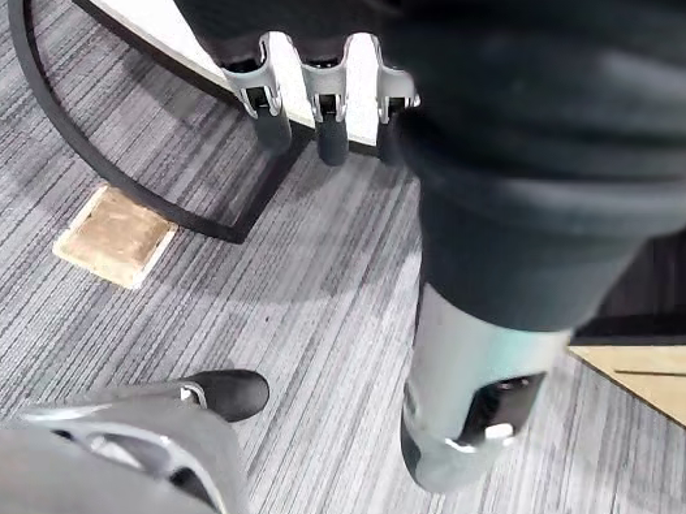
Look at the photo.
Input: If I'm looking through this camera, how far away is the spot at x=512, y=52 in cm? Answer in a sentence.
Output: The depth is 4.5 centimetres.
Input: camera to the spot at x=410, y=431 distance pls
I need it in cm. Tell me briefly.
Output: Maybe 10.5 centimetres.
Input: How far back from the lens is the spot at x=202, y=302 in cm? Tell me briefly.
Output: Around 58.2 centimetres.
